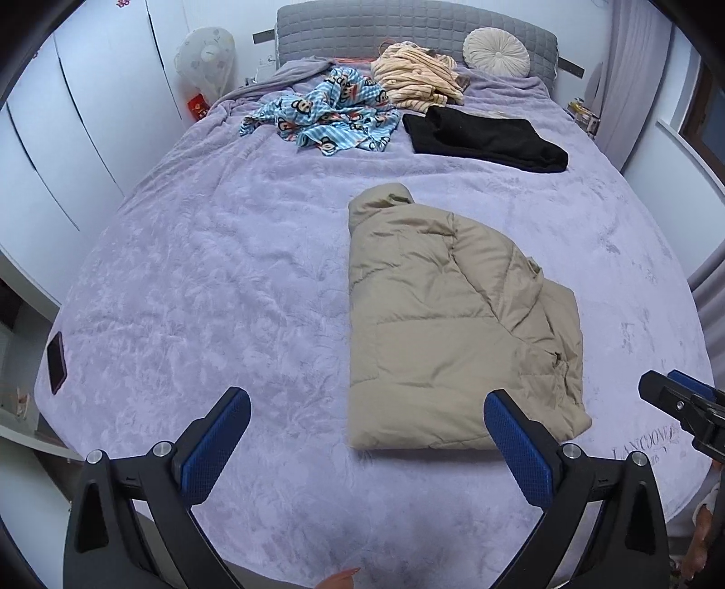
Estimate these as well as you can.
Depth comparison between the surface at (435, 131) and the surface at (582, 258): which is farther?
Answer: That would be the surface at (435, 131).
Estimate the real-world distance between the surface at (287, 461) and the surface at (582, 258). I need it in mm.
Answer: I'd say 595 mm.
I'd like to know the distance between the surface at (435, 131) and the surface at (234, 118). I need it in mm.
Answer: Close to 738 mm.
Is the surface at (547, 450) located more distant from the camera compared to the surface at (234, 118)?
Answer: no
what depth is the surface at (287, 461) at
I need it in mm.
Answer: Its depth is about 294 mm.
